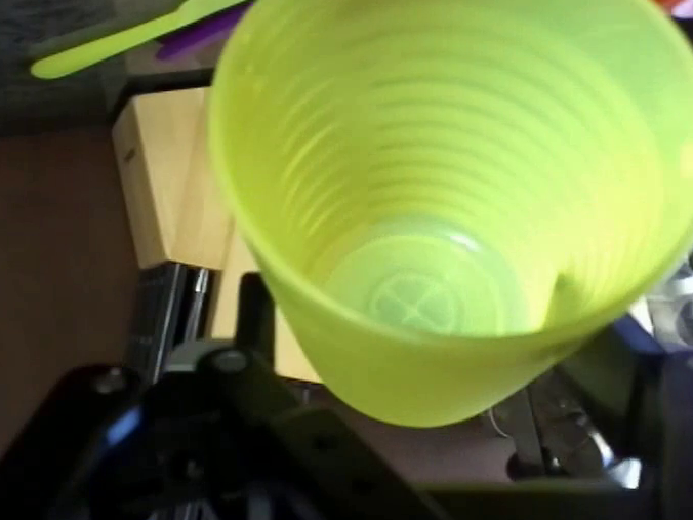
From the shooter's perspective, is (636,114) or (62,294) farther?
(62,294)

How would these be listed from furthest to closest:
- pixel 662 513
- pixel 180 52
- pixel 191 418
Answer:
pixel 180 52
pixel 191 418
pixel 662 513

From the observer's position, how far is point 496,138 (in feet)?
0.527

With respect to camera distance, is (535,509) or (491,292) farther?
(491,292)

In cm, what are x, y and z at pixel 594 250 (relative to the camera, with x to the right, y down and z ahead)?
(4.7, -0.2, 14.9)

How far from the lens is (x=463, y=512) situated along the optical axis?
0.094 metres

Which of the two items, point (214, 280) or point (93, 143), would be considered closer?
point (214, 280)

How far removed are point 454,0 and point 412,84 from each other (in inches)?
0.80

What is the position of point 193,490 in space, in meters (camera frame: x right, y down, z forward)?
(-0.025, 0.037, 0.120)

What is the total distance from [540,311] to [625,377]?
40mm

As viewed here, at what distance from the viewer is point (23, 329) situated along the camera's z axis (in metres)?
0.558

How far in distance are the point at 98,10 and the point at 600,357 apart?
0.280 meters

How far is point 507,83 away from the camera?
0.487 ft

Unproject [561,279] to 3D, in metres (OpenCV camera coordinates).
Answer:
(0.046, 0.004, 0.168)

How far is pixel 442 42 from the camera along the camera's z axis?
145 millimetres

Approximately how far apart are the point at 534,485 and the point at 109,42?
1.114 ft

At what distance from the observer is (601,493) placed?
10.0 cm

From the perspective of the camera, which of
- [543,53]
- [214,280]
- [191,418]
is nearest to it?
[191,418]

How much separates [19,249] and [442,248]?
0.462 meters

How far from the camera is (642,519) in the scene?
3.73 inches

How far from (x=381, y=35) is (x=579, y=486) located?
86 mm

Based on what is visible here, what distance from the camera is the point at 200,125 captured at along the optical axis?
0.502 m

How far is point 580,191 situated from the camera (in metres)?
0.151
